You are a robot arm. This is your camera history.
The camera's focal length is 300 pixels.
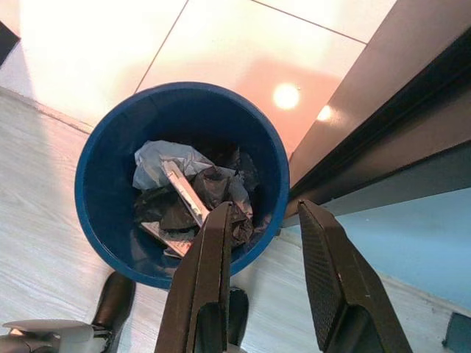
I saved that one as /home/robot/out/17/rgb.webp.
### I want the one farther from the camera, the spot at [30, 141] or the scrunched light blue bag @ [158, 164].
The spot at [30, 141]

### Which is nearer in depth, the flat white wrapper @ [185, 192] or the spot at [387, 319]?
The spot at [387, 319]

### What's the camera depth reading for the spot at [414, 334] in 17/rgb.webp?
62.5 cm

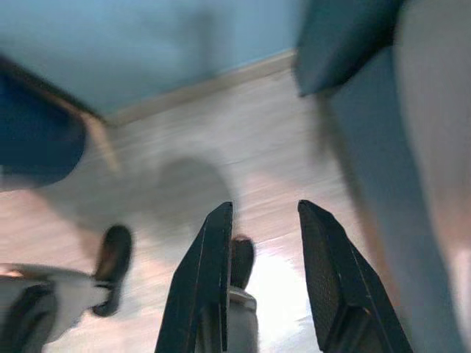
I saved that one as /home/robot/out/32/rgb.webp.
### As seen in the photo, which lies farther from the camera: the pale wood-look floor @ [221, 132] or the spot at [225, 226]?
The pale wood-look floor @ [221, 132]

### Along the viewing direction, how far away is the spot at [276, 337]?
62.1 cm

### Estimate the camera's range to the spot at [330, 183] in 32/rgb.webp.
65.7 cm

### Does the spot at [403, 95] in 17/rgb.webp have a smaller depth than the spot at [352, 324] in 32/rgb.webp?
No

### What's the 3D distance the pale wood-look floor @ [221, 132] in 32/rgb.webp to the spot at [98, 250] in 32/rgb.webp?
37.7 cm

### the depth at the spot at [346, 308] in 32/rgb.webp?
6.6 cm

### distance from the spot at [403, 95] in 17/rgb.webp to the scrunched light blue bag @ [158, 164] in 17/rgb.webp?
44.6 cm

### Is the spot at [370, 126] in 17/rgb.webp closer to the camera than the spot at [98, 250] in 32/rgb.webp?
Yes

